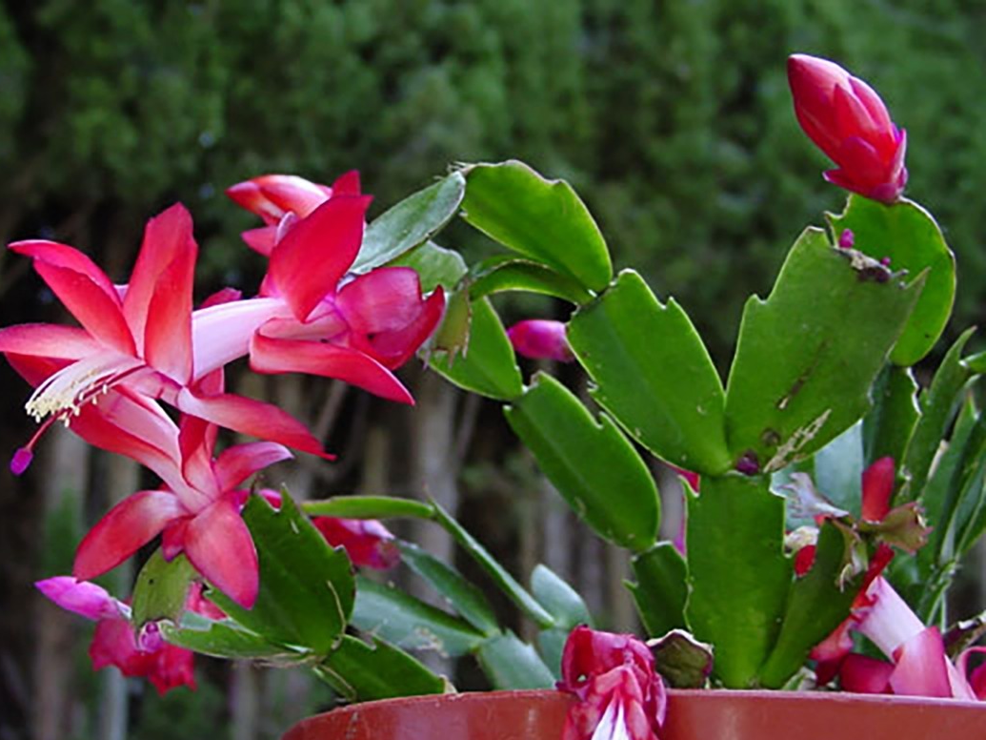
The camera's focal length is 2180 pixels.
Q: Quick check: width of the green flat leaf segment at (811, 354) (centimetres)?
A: I'd put it at 2.7 centimetres.
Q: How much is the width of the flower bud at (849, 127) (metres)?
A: roughly 0.015 metres
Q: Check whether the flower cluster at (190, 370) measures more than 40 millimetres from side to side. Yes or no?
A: Yes
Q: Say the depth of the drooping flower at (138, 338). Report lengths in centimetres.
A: The drooping flower at (138, 338) sits about 38.6 centimetres away.
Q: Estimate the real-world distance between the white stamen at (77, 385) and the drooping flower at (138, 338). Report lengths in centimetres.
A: Just about 1.4 centimetres.
